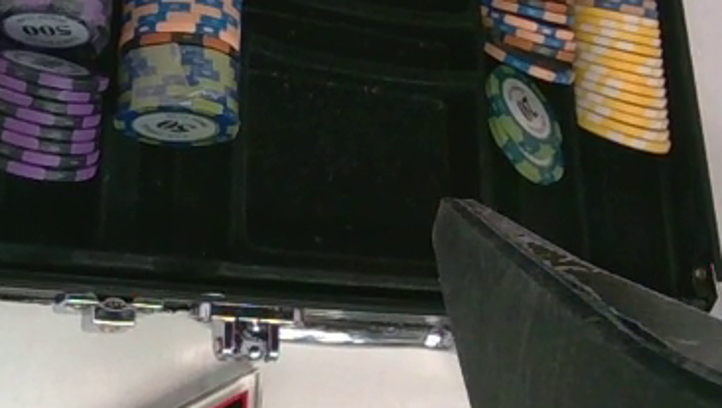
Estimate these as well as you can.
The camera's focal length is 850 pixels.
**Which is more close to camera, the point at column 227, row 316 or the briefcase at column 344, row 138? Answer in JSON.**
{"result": "point at column 227, row 316"}

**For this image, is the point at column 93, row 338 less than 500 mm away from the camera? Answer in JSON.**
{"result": true}

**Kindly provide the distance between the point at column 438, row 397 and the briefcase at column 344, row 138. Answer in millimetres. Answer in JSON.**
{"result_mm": 101}

